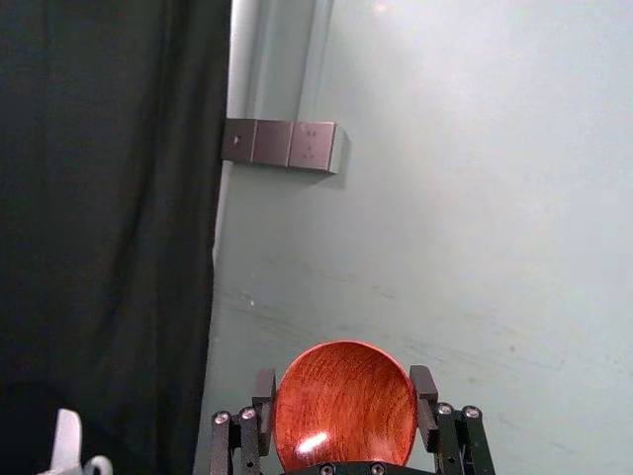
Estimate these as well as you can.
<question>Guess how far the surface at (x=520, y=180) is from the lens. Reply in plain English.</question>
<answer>In camera coordinates, the surface at (x=520, y=180) has a depth of 58.4 cm.</answer>
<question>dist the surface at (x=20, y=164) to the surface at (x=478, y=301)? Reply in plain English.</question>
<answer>From the surface at (x=20, y=164) to the surface at (x=478, y=301) it is 77.1 cm.</answer>
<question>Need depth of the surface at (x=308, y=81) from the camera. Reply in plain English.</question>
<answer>From where the picture was taken, the surface at (x=308, y=81) is about 76.0 cm away.</answer>
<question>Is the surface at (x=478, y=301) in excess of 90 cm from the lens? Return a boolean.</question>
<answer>False</answer>
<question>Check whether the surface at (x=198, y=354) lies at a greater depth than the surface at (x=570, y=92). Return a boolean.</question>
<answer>True</answer>
